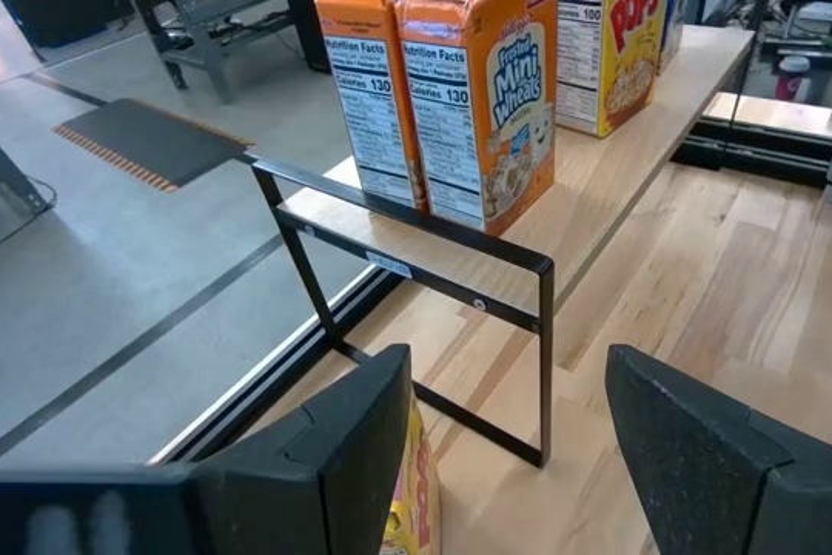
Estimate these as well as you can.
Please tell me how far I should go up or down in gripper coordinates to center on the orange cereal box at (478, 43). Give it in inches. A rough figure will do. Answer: 3in up.
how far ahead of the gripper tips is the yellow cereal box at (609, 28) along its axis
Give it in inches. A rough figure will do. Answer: 9in.
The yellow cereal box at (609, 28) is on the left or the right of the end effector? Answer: Right.
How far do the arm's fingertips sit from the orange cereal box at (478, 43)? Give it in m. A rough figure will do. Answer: 0.15m.
